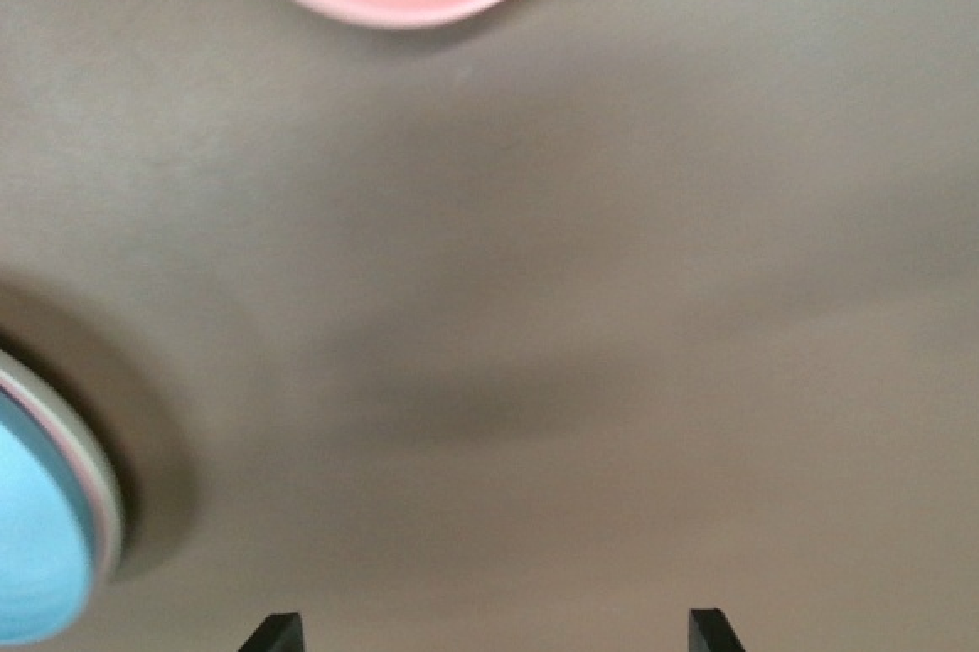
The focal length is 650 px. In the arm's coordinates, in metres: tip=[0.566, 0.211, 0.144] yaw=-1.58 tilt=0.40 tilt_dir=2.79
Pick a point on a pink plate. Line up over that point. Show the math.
Pink plate: pixel (391, 0)
Spot straight below the gripper: (561, 356)
Gap right in the picture ≈ -0.056 m
Gap up in the picture ≈ 0.140 m
Picture right, in the arm's axes = (cos(yaw), sin(yaw)) = (cos(-1.58), sin(-1.58)) = (-0.009, -1.000)
Picture up, in the arm's axes = (-sin(yaw), cos(yaw)) = (1.000, -0.009)
Move = gap right × picture right + gap up × picture up = -0.056 × (-0.009, -1.000) + 0.140 × (1.000, -0.009) = (0.141, 0.055) m
Goal = tip + move = (0.566, 0.211) + (0.141, 0.055) = (0.707, 0.266) m
Length of the move = √(0.141² + 0.055²) = 0.151 m
Lined up to begin with (within 0.02 m)? 0.151 ≥ 0.02, so no
